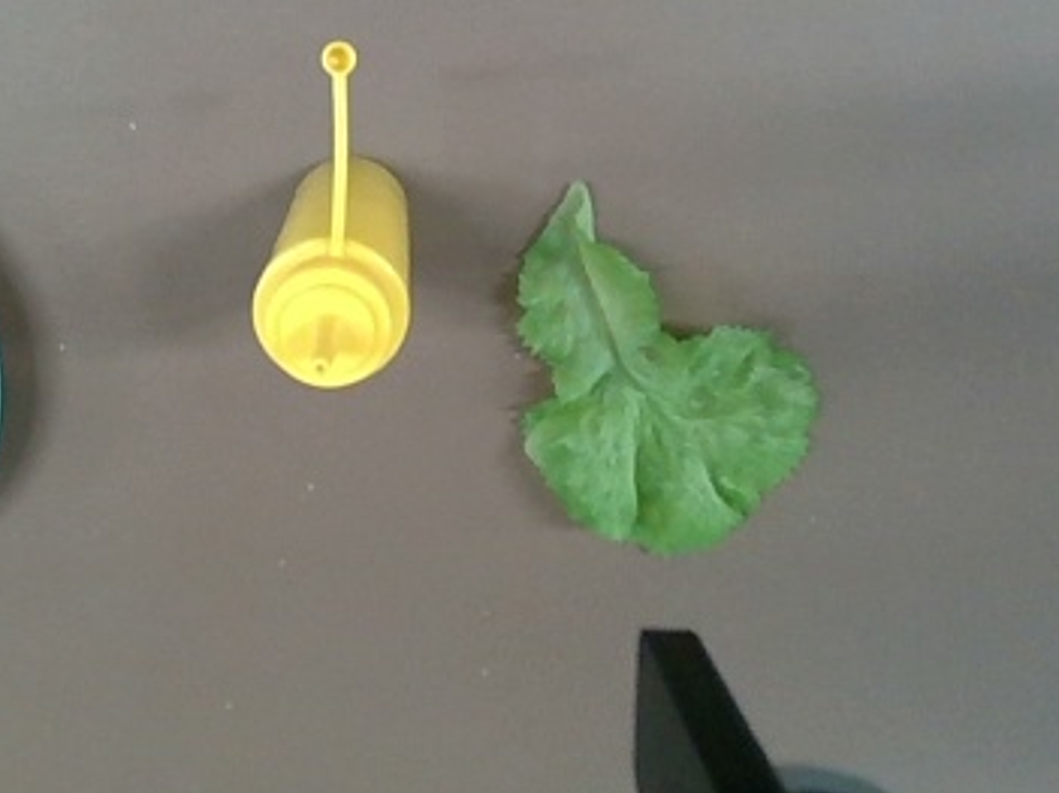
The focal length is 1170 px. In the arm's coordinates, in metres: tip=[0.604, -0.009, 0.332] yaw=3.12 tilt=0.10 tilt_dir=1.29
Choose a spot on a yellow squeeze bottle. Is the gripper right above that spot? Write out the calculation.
Yellow squeeze bottle: pixel (330, 300)
Where the gripper would land: (352, 308)
Offset right in the image ≈ -0.006 m
Offset up in the image ≈ 0.003 m
Image right, in the arm's axes = (cos(yaw), sin(yaw)) = (cos(3.12), sin(3.12)) = (-1.000, 0.022)
Image up, in the arm's axes = (-sin(yaw), cos(yaw)) = (-0.022, -1.000)
Move = offset right · image right + offset up · image up = -0.006 · (-1.000, 0.022) + 0.003 · (-0.022, -1.000) = (0.006, -0.003) m
Target = tip + move = (0.604, -0.009) + (0.006, -0.003) = (0.610, -0.012) m
Distance to move = √(0.006² + (-0.003)²) = 0.007 m
Lined up (within 0.02 m)? 0.007 < 0.02, so yes
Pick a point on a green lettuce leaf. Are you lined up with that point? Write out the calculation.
Green lettuce leaf: pixel (665, 435)
Where the gripper would land: (352, 308)
Offset right in the image ≈ 0.127 m
Offset up in the image ≈ -0.098 m
Image right, in the arm's axes = (cos(yaw), sin(yaw)) = (cos(3.12), sin(3.12)) = (-1.000, 0.022)
Image up, in the arm's axes = (-sin(yaw), cos(yaw)) = (-0.022, -1.000)
Move = offset right · image right + offset up · image up = 0.127 · (-1.000, 0.022) + (-0.098) · (-0.022, -1.000) = (-0.125, 0.101) m
Target = tip + move = (0.604, -0.009) + (-0.125, 0.101) = (0.479, 0.092) m
Distance to move = √((-0.125)² + 0.101²) = 0.161 m
Lined up (within 0.02 m)? 0.161 ≥ 0.02, so no
